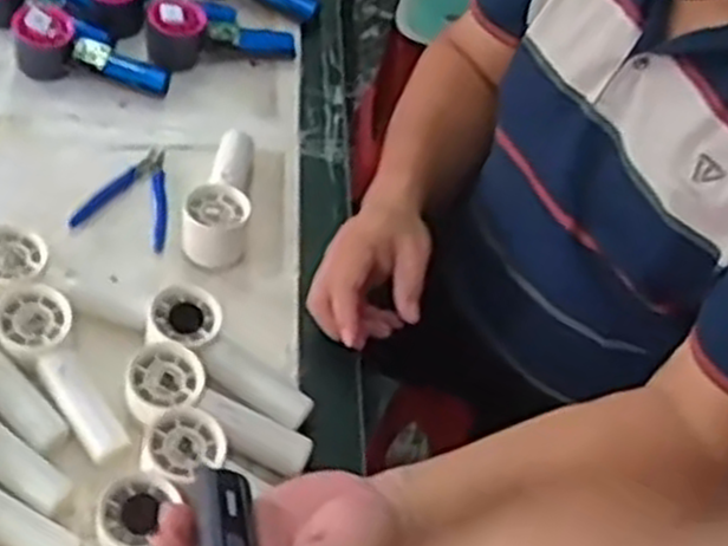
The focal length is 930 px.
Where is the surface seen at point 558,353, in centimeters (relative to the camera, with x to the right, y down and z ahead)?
(16.6, 7.0, 81.7)

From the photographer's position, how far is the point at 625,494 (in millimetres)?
642

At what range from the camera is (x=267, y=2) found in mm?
1006

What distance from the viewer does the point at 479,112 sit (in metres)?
0.844

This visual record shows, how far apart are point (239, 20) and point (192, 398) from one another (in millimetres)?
464

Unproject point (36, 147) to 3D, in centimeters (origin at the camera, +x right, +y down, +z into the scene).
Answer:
(-31.2, -12.0, 87.1)

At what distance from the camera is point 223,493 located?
549 mm

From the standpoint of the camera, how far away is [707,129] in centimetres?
67.3

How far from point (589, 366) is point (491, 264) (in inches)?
4.79

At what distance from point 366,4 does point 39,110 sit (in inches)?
54.09

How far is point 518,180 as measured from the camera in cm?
81.7

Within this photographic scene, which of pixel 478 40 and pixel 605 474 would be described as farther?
pixel 478 40

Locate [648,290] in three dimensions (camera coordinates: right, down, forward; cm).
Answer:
(21.4, 1.3, 72.8)

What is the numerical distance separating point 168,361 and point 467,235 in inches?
11.91

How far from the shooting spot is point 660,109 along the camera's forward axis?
2.316 feet

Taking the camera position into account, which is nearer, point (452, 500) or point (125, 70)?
point (452, 500)

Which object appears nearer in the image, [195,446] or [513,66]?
[195,446]

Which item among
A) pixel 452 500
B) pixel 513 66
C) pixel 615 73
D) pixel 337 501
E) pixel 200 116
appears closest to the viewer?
pixel 337 501

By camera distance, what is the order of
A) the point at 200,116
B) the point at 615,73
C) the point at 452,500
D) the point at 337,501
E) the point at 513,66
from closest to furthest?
the point at 337,501, the point at 452,500, the point at 615,73, the point at 513,66, the point at 200,116

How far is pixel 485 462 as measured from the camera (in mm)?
647

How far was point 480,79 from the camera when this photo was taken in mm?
913

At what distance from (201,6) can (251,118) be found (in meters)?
0.140

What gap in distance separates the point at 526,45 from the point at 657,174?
0.184 metres
